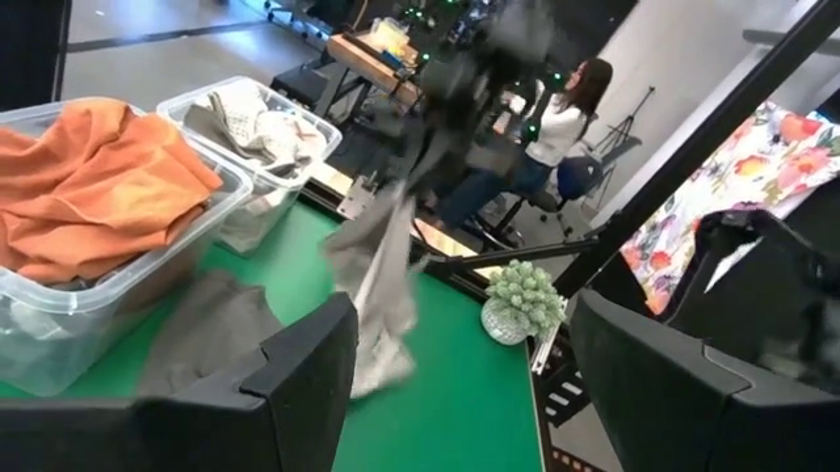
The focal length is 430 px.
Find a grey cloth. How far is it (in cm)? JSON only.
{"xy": [219, 323], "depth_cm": 49.3}
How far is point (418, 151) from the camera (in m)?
0.436
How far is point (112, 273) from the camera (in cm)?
34.8
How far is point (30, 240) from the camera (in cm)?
34.4
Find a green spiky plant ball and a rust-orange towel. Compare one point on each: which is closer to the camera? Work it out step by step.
Green spiky plant ball: pixel (520, 289), depth ≈ 83.2 cm
Rust-orange towel: pixel (109, 182), depth ≈ 37.4 cm
Depths: 37.4 < 83.2
Closer to the camera: rust-orange towel
